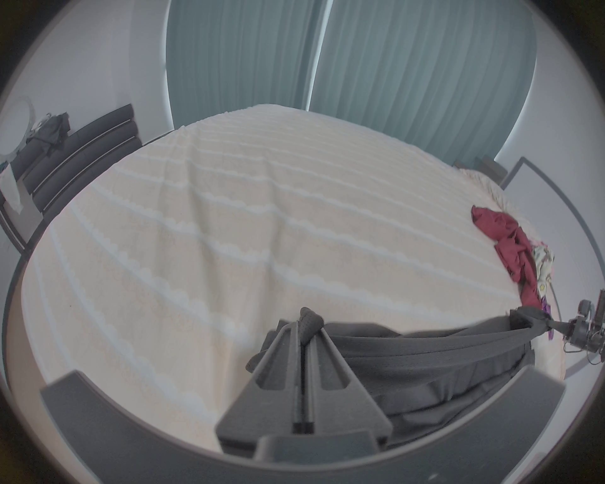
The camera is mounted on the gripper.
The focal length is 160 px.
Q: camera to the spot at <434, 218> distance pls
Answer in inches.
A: 12.1 inches
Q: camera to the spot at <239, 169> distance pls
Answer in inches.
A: 11.4 inches
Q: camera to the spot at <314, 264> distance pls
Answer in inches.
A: 7.4 inches
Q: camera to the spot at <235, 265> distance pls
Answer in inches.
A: 6.7 inches
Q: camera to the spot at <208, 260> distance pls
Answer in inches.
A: 6.4 inches
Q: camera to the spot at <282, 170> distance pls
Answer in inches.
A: 12.2 inches
